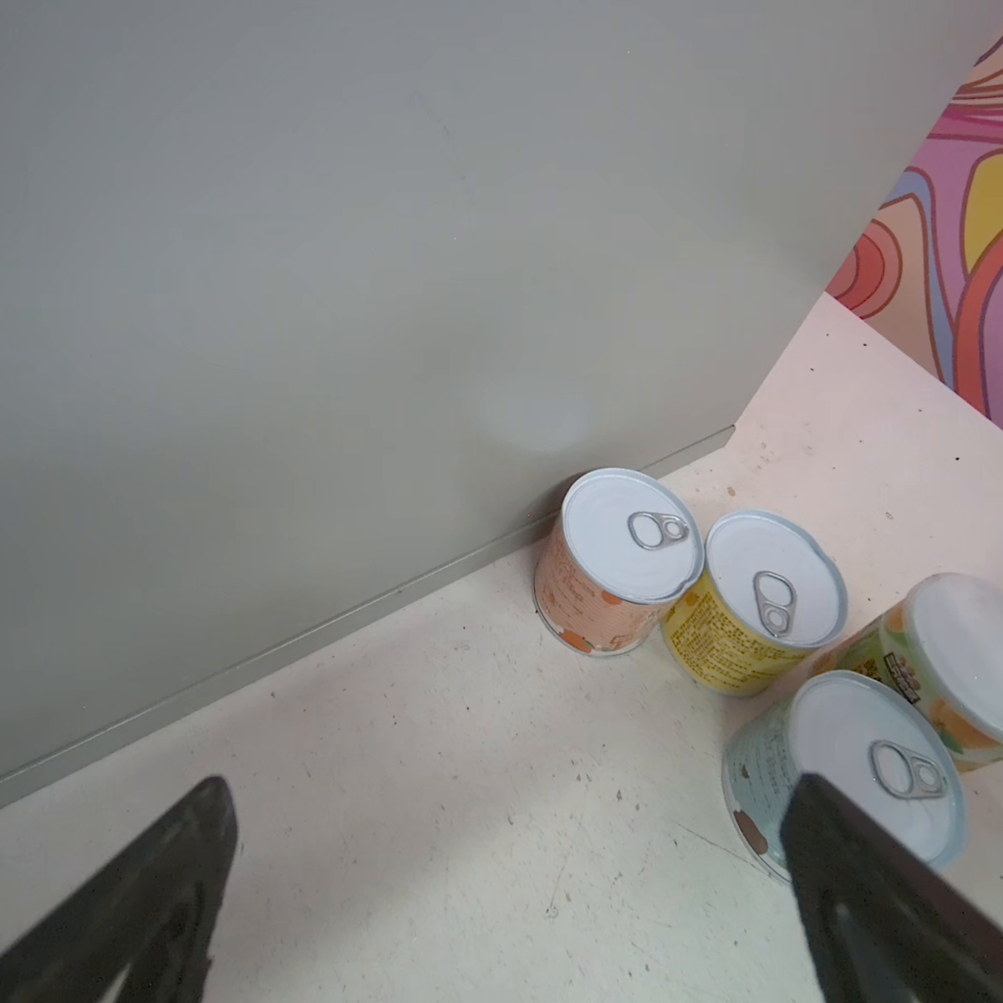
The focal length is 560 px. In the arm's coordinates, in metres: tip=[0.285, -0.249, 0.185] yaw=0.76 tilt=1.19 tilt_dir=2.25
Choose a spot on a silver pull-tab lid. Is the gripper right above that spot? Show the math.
Silver pull-tab lid: pixel (924, 778)
Where the gripper would land: (414, 934)
Error right in the picture ≈ 0.205 m
Error up in the picture ≈ 0.046 m
Picture right, in the arm's axes = (cos(yaw), sin(yaw)) = (cos(0.76), sin(0.76)) = (0.725, 0.689)
Picture up, in the arm's axes = (-sin(yaw), cos(yaw)) = (-0.689, 0.725)
Move = error right × picture right + error up × picture up = 0.205 × (0.725, 0.689) + 0.046 × (-0.689, 0.725) = (0.117, 0.175) m
Target = tip + move = (0.285, -0.249) + (0.117, 0.175) = (0.402, -0.074) m
Distance to move = √(0.117² + 0.175²) = 0.211 m
Lined up (within 0.02 m)? 0.211 ≥ 0.02, so no
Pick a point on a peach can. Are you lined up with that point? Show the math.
Peach can: pixel (623, 558)
Where the gripper would land: (414, 934)
Error right in the picture ≈ 0.082 m
Error up in the picture ≈ 0.133 m
Picture right, in the arm's axes = (cos(yaw), sin(yaw)) = (cos(0.76), sin(0.76)) = (0.725, 0.689)
Picture up, in the arm's axes = (-sin(yaw), cos(yaw)) = (-0.689, 0.725)
Move = error right × picture right + error up × picture up = 0.082 × (0.725, 0.689) + 0.133 × (-0.689, 0.725) = (-0.032, 0.153) m
Target = tip + move = (0.285, -0.249) + (-0.032, 0.153) = (0.253, -0.096) m
Distance to move = √((-0.032)² + 0.153²) = 0.156 m
Lined up (within 0.02 m)? 0.156 ≥ 0.02, so no
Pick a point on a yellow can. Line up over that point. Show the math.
Yellow can: pixel (762, 611)
Where the gripper would land: (414, 934)
Error right in the picture ≈ 0.151 m
Error up in the picture ≈ 0.113 m
Picture right, in the arm's axes = (cos(yaw), sin(yaw)) = (cos(0.76), sin(0.76)) = (0.725, 0.689)
Picture up, in the arm's axes = (-sin(yaw), cos(yaw)) = (-0.689, 0.725)
Move = error right × picture right + error up × picture up = 0.151 × (0.725, 0.689) + 0.113 × (-0.689, 0.725) = (0.032, 0.186) m
Target = tip + move = (0.285, -0.249) + (0.032, 0.186) = (0.317, -0.063) m
Distance to move = √(0.032² + 0.186²) = 0.189 m
Lined up before the move (within 0.02 m)? 0.189 ≥ 0.02, so no
